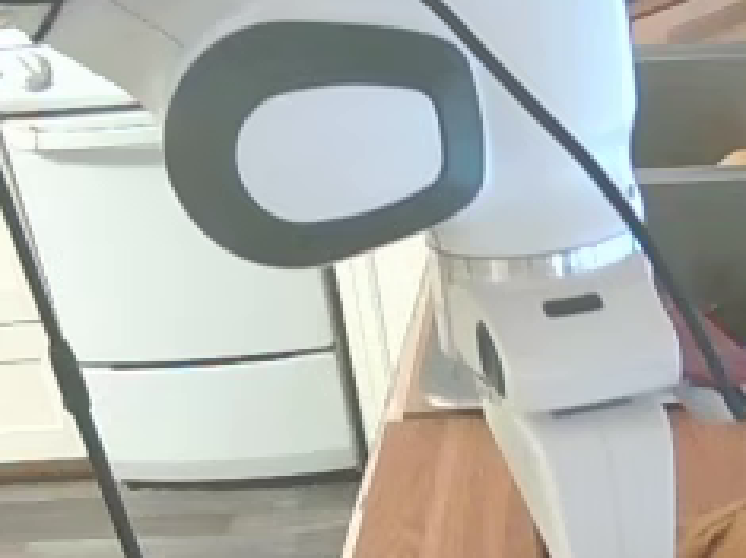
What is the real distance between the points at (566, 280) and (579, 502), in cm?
8.4
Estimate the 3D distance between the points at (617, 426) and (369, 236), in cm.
10.9
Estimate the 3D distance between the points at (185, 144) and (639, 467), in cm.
19.1
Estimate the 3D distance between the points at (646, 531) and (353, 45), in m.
0.195
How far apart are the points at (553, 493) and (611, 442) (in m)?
0.027
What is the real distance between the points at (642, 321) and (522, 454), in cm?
10.3
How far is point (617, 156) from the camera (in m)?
0.458
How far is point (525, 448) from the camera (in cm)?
50.6
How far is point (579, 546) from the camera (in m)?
0.435
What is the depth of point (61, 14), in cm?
49.0
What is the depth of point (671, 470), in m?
0.433
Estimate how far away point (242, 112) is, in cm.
40.0
